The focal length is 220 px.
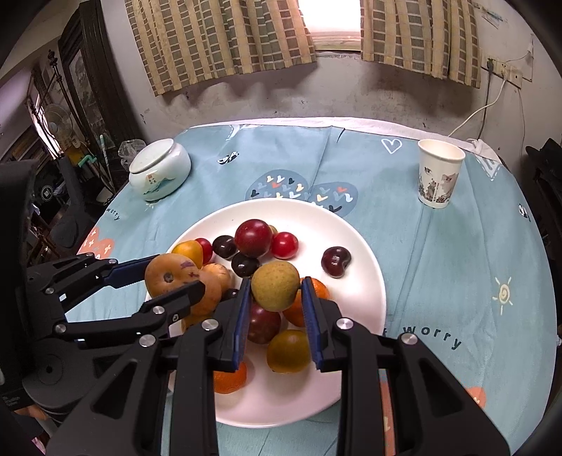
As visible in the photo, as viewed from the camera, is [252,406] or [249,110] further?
[249,110]

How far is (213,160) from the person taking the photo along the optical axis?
421mm

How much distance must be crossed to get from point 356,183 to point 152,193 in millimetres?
358

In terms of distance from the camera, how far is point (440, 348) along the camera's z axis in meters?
0.14

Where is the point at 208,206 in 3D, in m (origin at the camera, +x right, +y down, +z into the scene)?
(-0.111, -0.037, 0.332)

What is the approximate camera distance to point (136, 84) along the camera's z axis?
93.6 centimetres

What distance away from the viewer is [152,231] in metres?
0.32

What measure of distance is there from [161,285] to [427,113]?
1.03 m

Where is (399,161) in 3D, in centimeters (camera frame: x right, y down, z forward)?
(20.7, -11.6, 31.5)

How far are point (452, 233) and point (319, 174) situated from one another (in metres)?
0.22

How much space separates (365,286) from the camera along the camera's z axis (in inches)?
7.48

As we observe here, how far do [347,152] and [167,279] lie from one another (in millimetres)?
340

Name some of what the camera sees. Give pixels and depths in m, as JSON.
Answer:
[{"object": "small yellow-green fruit", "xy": [276, 284], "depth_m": 0.107}, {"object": "paper cup", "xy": [439, 174], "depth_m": 0.212}, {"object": "lidded pale ceramic jar", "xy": [160, 172], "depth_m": 0.340}, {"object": "white plate", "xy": [365, 267], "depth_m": 0.197}]

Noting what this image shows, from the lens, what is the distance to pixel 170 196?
37.6 centimetres

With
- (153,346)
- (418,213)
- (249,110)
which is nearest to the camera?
(153,346)

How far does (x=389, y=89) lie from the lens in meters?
0.65

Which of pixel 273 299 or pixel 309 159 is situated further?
pixel 309 159

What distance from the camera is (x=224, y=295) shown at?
7.91 inches
